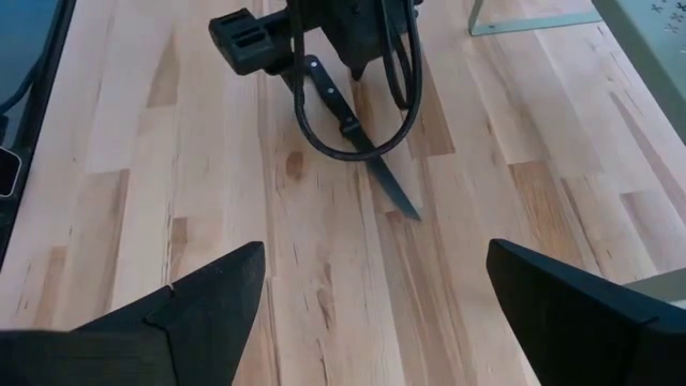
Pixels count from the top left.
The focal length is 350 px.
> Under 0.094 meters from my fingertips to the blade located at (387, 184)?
no
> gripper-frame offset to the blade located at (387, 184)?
right by 0.023 meters; down by 0.047 meters; forward by 0.202 meters
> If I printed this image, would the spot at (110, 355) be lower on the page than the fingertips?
yes
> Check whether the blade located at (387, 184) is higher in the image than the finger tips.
yes
